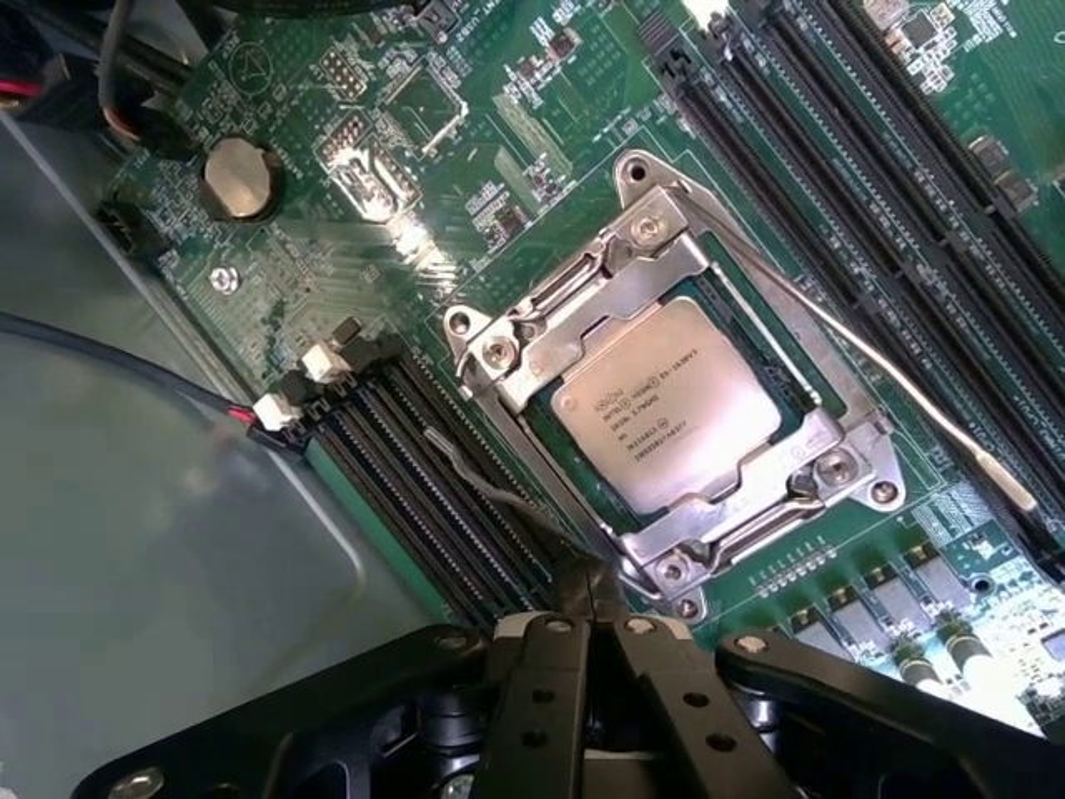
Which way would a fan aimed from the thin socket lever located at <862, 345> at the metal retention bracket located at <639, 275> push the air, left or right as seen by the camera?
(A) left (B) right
A

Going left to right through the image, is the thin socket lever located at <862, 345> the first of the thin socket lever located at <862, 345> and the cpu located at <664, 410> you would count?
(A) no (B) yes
A

